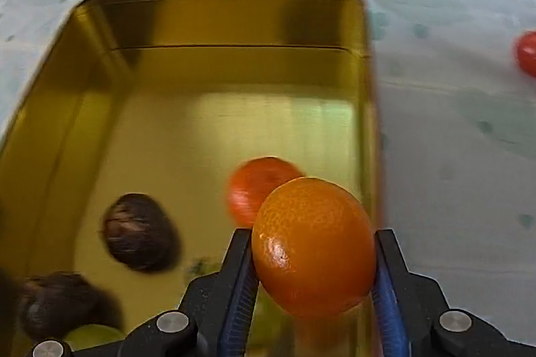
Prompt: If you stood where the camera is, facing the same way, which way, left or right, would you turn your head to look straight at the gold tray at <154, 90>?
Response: left

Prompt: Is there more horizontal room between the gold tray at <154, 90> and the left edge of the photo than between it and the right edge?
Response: no

